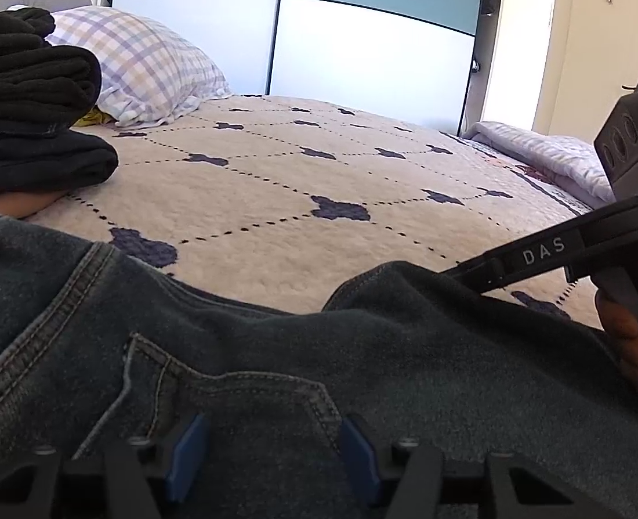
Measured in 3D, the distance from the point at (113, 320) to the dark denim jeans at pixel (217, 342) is 4.4 cm.
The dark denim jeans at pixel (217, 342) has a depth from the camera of 17.3 cm.
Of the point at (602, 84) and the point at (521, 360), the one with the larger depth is the point at (602, 84).
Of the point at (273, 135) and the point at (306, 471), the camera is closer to the point at (306, 471).
